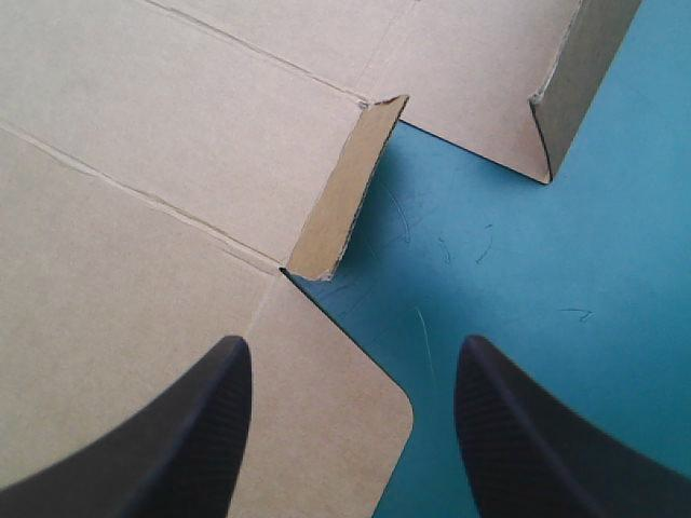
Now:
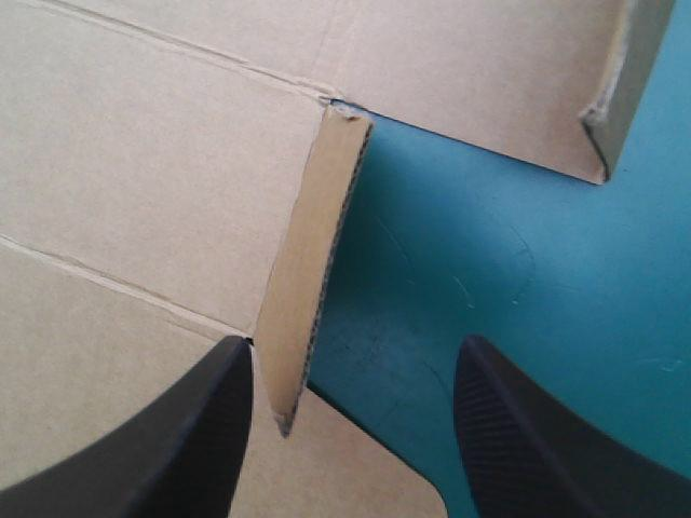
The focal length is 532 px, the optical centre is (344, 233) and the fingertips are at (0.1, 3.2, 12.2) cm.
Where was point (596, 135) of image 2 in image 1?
[541, 116]
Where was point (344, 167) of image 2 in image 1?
[379, 137]
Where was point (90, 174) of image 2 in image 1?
[181, 136]
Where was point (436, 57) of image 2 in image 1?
[445, 85]
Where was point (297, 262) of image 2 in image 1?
[334, 204]
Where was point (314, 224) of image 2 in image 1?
[349, 180]
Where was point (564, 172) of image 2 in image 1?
[522, 172]
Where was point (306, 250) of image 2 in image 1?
[342, 195]
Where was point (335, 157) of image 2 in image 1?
[371, 132]
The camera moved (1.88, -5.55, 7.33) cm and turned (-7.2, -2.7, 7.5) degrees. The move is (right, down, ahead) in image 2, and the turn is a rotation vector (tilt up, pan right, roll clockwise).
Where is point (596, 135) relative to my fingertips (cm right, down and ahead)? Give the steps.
Same point in image 1: (541, 116)
Lens distortion: small
Corrected for the turn = (541, 116) rotated by (7.2, 2.7, -7.5) degrees = (556, 12)
Parallax in y = 12 - 135 = -123 px
Pixels from centre = 12 - 233 = -221 px
Depth = (focal length * move down - pixels from centre * move ahead) / parallax = (532 * (-5.55) - (-221) * 7.33) / (-123) = (-2952.6 - (-1619.93)) / (-123) = -1332.67 / (-123) = 10.8 cm
Right of the camera = (x - centre x) * depth / focal length = (596 - 344) * 10.8 / 532 = 5.1 cm
Down from the camera = (y - centre y) * depth / focal length = (135 - 233) * 10.8 / 532 = -2.0 cm
Offset = (right, down, depth) - fingertips = (5.1, -2.0, 10.8) - (0.1, 3.2, 12.2) = (5.0, -5.2, -1.4) cm
Between the fingers? no
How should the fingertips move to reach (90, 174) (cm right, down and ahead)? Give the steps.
Same point in image 1: (181, 136)
Lens distortion: small
Corrected for the turn = (181, 136) rotated by (7.2, 2.7, -7.5) degrees = (188, 88)
Parallax in x = 188 - 90 = 98 px
Pixels from centre = 188 - 344 = -156 px
Depth = (focal length * move right - pixels from centre * move ahead) / parallax = (532 * 1.88 - (-156) * 7.33) / 98 = (1000.16 - (-1143.48)) / 98 = 2143.64 / 98 = 21.9 cm
Right of the camera = (x - centre x) * depth / focal length = (90 - 344) * 21.9 / 532 = -10.5 cm
Down from the camera = (y - centre y) * depth / focal length = (174 - 233) * 21.9 / 532 = -2.4 cm
Offset = (right, down, depth) - fingertips = (-10.5, -2.4, 21.9) - (0.1, 3.2, 12.2) = (-10.6, -5.6, 9.7) cm
Between the fingers? no
